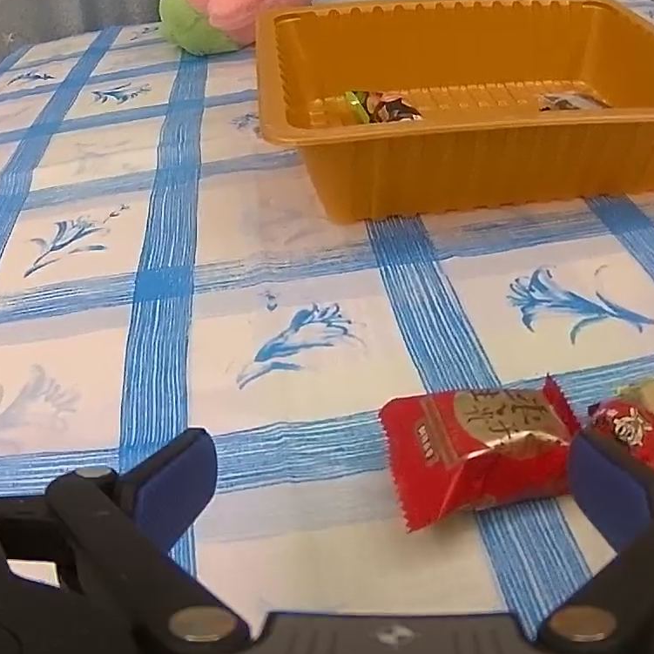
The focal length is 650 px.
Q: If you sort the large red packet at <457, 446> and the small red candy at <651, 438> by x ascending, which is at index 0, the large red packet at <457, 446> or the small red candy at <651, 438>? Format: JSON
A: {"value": "the large red packet"}
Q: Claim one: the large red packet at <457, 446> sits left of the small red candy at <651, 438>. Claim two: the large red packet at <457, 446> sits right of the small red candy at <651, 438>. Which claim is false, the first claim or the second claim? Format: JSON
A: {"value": "the second claim"}
